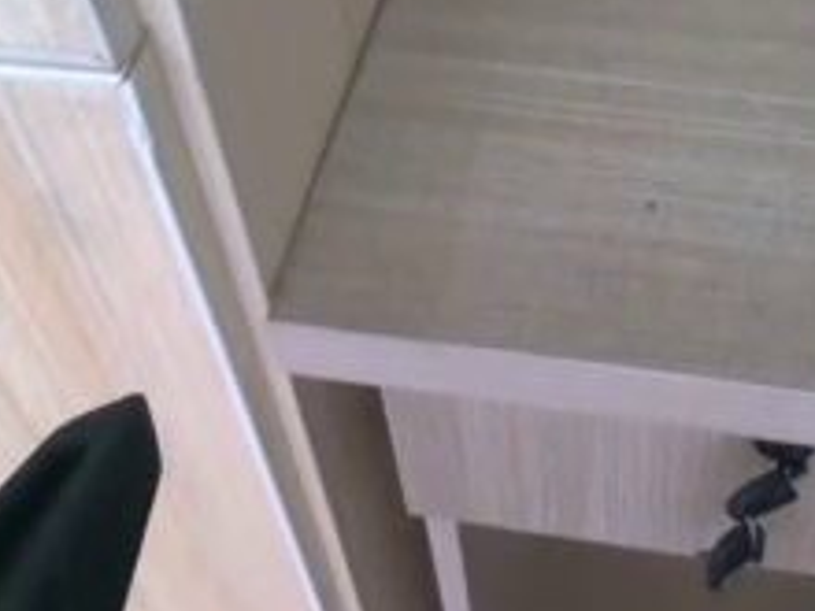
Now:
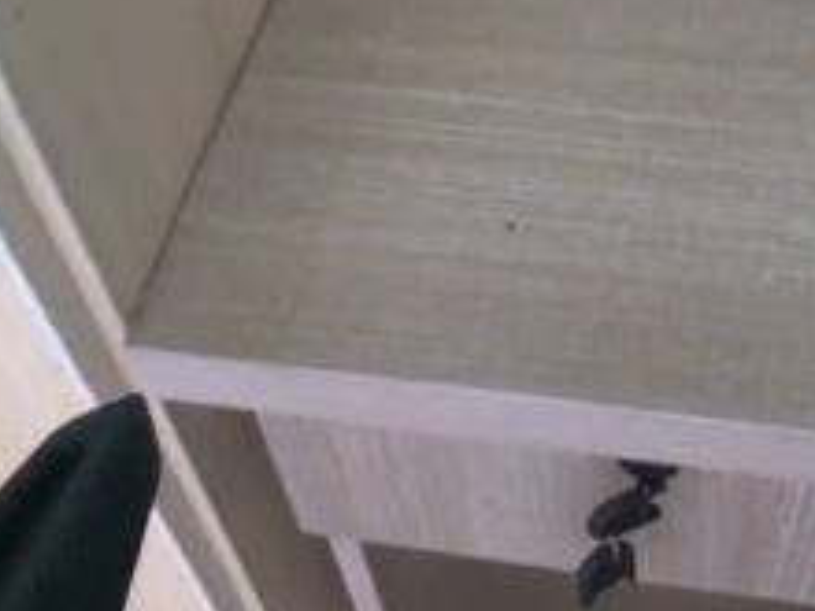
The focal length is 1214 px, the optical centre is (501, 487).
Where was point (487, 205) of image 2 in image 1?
[626, 184]
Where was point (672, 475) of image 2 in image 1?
[810, 457]
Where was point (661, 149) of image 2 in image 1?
[796, 132]
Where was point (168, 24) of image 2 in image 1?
out of view
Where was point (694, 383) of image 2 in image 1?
out of view
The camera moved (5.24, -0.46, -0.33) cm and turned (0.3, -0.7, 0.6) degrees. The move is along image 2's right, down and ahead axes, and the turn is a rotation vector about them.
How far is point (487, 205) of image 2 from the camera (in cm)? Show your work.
In image 1: (626, 184)
Lens distortion: small
Corrected for the turn = (626, 184) rotated by (-0.3, 0.7, -0.6) degrees = (638, 189)
Parallax in x = 638 − 487 = 151 px
Pixels from centre = 638 − 501 = 137 px
Depth = (focal length × move right − pixels from centre × move ahead) ÷ parallax = (1214 × 5.24 − 137 × (-0.33)) ÷ 151 = (6361.36 − (-45.21)) ÷ 151 = 6406.57 ÷ 151 = 42.4 cm
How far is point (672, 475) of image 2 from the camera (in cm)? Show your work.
In image 1: (810, 457)
Lens distortion: small
Corrected for the turn = (810, 457) rotated by (-0.3, 0.7, -0.6) degrees = (826, 460)
Parallax in x = 826 − 672 = 154 px
Pixels from centre = 826 − 501 = 325 px
Depth = (focal length × move right − pixels from centre × move ahead) ÷ parallax = (1214 × 5.24 − 325 × (-0.33)) ÷ 154 = (6361.36 − (-107.25)) ÷ 154 = 6468.61 ÷ 154 = 42.0 cm
